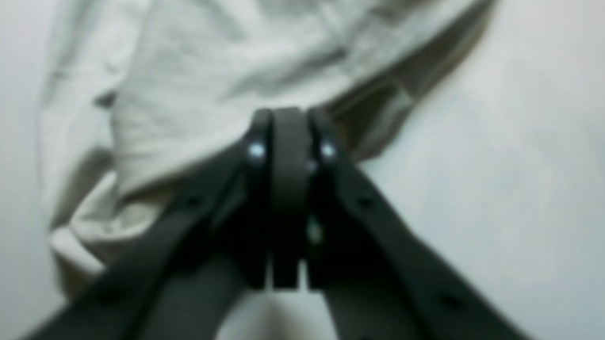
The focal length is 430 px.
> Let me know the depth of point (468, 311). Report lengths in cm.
Estimated at 6.2 centimetres.
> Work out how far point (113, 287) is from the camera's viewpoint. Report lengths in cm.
I'd say 6.3 centimetres.
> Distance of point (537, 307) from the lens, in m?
Looks like 0.173 metres.
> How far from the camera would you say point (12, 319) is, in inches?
That's 5.8 inches.
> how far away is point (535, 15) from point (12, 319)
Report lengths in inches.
My estimate is 9.8 inches.
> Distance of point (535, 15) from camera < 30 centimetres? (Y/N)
Y
